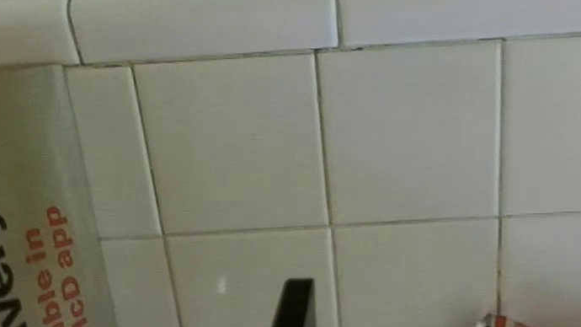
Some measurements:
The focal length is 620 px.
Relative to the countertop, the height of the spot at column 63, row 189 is 2.7 centimetres.
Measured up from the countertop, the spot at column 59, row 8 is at 0.0 centimetres.
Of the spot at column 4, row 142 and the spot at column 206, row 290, the spot at column 206, row 290 is lower.
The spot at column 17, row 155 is 6.0 centimetres above the countertop.
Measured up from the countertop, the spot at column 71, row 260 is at 3.7 centimetres.
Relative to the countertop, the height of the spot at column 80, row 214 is 1.5 centimetres.
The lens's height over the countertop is 38.1 centimetres.
